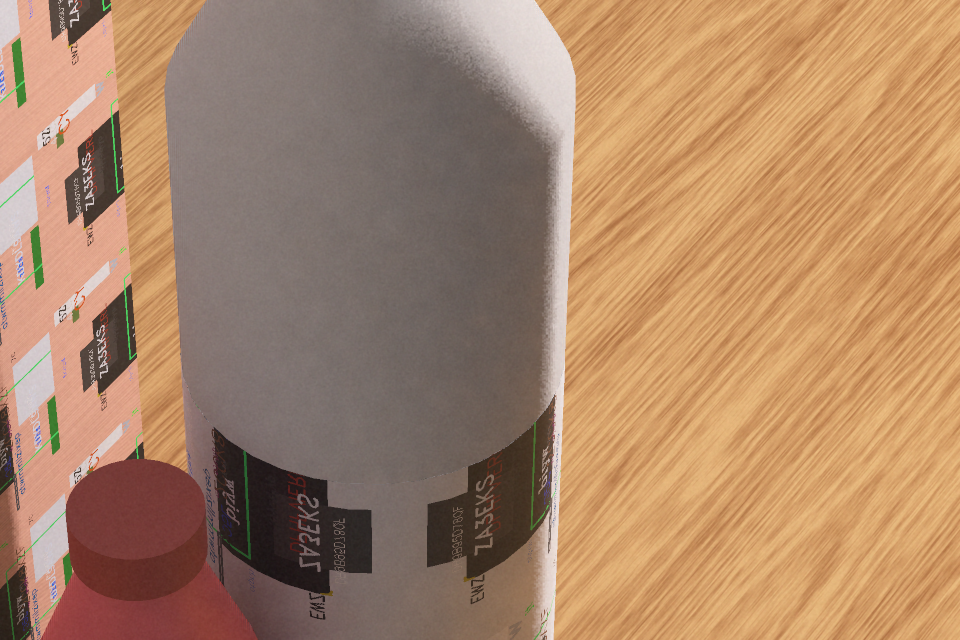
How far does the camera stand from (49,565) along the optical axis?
0.915 meters

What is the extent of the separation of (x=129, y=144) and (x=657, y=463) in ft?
0.694

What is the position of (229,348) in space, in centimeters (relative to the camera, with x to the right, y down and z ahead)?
(-5.4, 0.6, 75.1)

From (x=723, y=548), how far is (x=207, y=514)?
209 millimetres

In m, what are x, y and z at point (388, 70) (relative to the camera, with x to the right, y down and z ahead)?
(-0.019, -0.050, 0.702)

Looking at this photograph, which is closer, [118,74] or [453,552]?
[453,552]

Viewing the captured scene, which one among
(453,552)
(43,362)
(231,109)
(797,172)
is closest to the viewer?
(231,109)

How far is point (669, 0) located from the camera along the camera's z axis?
1.144 meters

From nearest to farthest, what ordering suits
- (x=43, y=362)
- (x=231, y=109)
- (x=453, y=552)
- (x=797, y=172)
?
(x=231, y=109) → (x=453, y=552) → (x=43, y=362) → (x=797, y=172)

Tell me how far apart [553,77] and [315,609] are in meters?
0.143

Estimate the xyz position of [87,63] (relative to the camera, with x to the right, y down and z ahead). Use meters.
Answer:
(-0.094, -0.062, 0.835)

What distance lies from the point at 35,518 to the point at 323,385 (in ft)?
0.587

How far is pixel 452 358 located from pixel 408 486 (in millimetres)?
37

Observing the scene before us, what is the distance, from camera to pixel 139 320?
3.369 feet

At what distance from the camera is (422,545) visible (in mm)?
778

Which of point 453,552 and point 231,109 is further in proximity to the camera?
point 453,552

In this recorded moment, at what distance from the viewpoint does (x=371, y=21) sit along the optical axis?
0.699m

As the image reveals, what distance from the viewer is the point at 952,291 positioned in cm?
104.1

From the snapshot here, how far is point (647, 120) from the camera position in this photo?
1.098 m

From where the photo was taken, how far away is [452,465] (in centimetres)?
76.4

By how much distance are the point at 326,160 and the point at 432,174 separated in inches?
0.86

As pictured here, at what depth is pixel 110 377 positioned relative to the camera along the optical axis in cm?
90.5
